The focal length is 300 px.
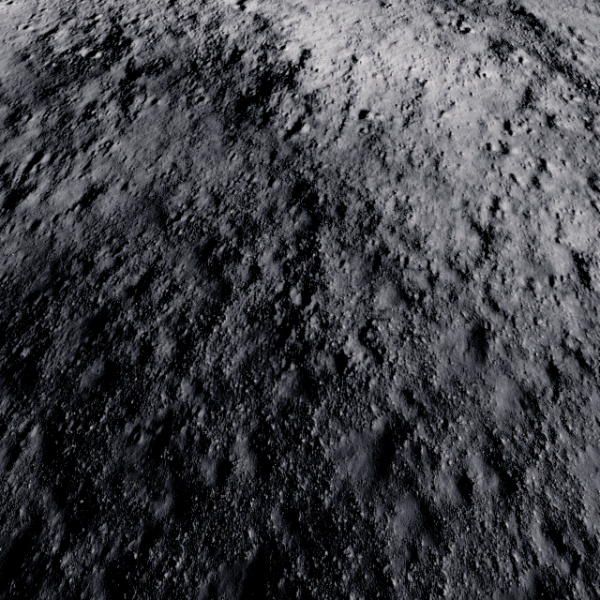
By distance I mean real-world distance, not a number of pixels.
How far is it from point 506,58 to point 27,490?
29.6 meters

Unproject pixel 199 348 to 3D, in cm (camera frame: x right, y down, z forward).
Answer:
(-304, 146, 905)

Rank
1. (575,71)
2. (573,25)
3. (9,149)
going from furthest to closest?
(573,25) > (575,71) > (9,149)

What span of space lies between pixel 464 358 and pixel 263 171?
1000cm

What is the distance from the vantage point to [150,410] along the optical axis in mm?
8359

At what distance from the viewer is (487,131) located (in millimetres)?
14055

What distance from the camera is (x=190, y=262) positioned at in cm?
1033

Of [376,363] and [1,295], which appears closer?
[376,363]

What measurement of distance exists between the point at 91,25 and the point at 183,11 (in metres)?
5.48

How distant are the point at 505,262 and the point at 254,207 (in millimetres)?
9072

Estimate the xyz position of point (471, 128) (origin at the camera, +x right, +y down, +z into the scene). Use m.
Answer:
(8.04, -8.04, 14.09)

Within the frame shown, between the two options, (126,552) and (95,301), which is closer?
(126,552)

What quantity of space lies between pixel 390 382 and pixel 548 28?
28.8m

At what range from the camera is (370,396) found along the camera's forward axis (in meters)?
8.19

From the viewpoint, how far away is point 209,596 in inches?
259

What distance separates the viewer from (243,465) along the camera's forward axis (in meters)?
7.62

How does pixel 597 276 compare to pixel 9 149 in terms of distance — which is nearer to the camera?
pixel 597 276

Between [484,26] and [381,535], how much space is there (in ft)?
97.6

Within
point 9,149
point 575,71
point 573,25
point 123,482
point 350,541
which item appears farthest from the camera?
point 573,25

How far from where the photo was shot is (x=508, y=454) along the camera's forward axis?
7434 millimetres

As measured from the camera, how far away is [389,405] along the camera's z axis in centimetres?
805

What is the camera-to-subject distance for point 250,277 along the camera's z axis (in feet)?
32.8

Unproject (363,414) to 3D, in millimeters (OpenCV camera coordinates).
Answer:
(1681, 3051, 7969)
